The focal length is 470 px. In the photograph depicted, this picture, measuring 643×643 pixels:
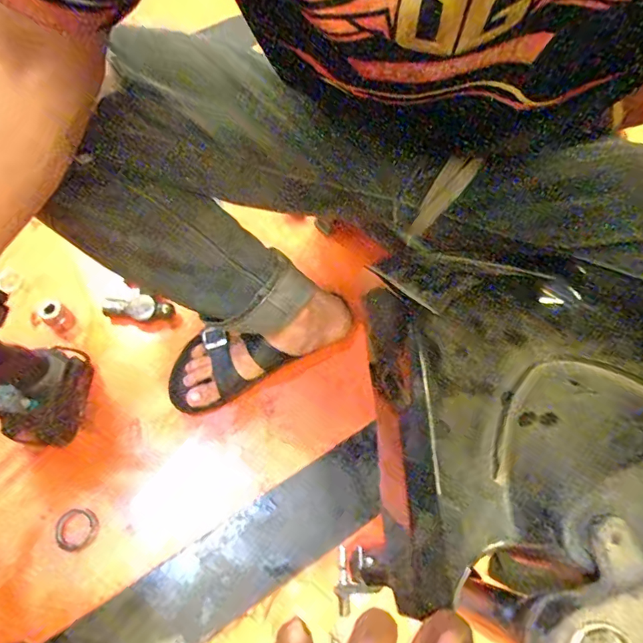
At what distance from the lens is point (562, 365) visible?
265 millimetres

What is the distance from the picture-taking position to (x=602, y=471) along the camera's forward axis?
21.0 cm

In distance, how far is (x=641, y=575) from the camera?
17.3cm

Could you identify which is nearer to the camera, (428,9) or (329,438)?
(428,9)

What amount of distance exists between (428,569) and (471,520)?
3.2 cm

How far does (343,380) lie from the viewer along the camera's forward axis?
66.3cm

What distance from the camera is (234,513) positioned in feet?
1.98

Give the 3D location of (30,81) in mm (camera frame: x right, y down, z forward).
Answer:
(-186, -154, 298)

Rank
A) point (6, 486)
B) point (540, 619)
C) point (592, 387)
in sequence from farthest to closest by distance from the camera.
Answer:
point (6, 486), point (592, 387), point (540, 619)

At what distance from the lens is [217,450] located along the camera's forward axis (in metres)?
0.63

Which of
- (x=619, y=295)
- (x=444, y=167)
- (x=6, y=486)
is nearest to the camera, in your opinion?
(x=619, y=295)

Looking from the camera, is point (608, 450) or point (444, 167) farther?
point (444, 167)

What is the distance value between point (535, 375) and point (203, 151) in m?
0.37

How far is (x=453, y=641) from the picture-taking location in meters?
0.17

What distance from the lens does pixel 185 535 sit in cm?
58.6

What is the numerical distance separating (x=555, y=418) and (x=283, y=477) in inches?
17.70

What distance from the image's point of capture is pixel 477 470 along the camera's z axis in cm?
24.0

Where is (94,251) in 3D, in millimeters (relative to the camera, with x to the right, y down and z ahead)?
(-215, -67, 442)

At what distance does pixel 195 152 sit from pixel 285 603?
1.710ft

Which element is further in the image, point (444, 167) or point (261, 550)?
point (261, 550)

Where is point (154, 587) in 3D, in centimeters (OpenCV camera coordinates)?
(-20.3, 32.4, 56.6)

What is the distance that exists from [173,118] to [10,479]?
20.72 inches

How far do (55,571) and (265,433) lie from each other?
0.978ft
